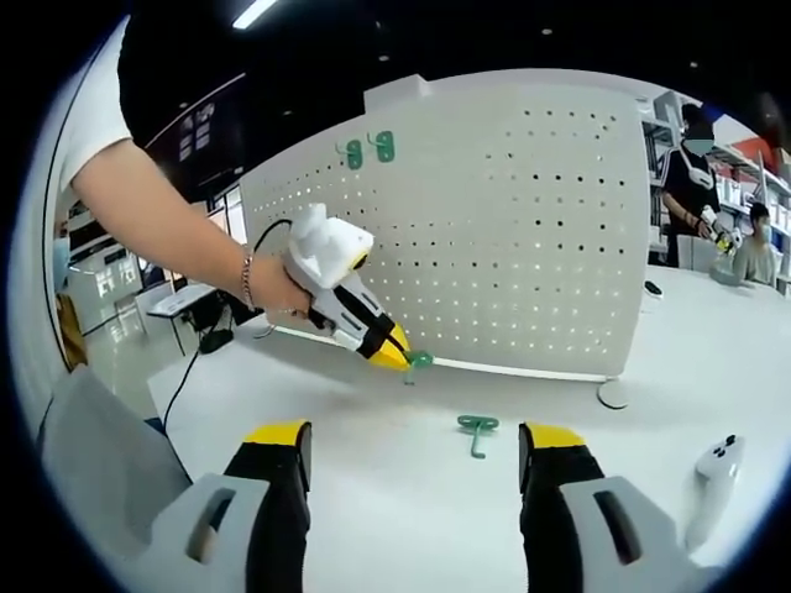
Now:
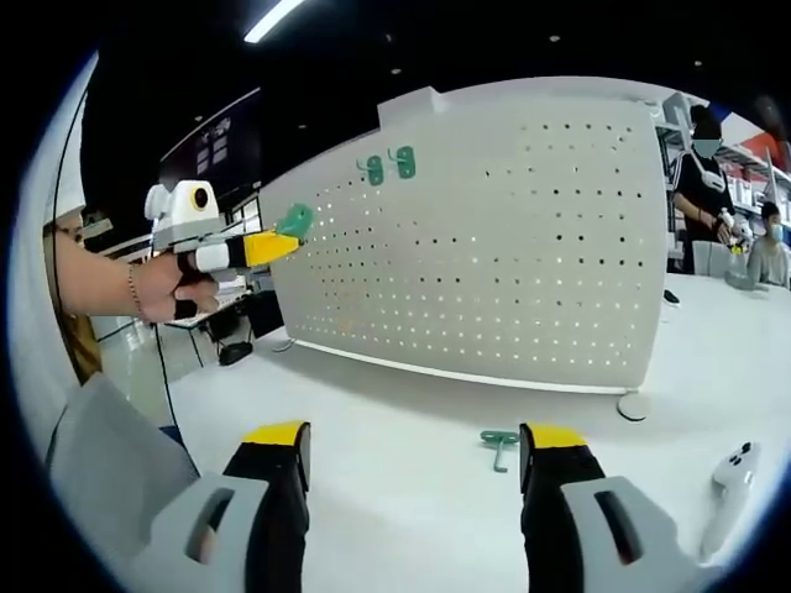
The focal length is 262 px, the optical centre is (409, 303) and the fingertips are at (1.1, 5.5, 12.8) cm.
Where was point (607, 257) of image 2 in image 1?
[587, 243]
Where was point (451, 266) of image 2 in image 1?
[428, 250]
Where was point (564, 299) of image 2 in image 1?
[542, 285]
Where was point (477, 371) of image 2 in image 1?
[455, 356]
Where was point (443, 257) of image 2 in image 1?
[420, 241]
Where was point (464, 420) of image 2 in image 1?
[441, 405]
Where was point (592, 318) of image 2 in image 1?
[572, 304]
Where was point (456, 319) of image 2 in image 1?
[433, 303]
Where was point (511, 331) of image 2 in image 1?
[488, 316]
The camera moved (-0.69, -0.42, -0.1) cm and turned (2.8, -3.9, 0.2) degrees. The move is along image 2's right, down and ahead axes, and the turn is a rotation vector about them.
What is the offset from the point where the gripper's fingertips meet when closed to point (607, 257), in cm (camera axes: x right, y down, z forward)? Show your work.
Same point in image 1: (587, 243)
Lens distortion: too large to triangulate
Depth: about 22.7 cm
Right of the camera: about 22.0 cm
Down from the camera: about -5.1 cm
From the fingertips = (right, down, depth) - fingertips = (22.0, -5.1, 22.7) - (1.1, 5.5, 12.8) = (20.9, -10.6, 9.9) cm
Between the fingers? no
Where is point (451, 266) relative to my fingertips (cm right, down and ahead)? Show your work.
Same point in image 1: (428, 250)
Lens distortion: small
Corrected for the turn = (428, 250) rotated by (-2.8, 3.9, -0.2) degrees = (446, 263)
Disparity in x = 446 - 451 = -5 px, too small to triangulate
Depth: about 33.0 cm
Right of the camera = (x - centre x) * depth / focal length = (451 - 409) * 33.0 / 262 = 5.3 cm
Down from the camera = (y - centre y) * depth / focal length = (266 - 303) * 33.0 / 262 = -4.7 cm
From the fingertips = (right, down, depth) - fingertips = (5.3, -4.7, 33.0) - (1.1, 5.5, 12.8) = (4.2, -10.2, 20.2) cm
Between the fingers? no
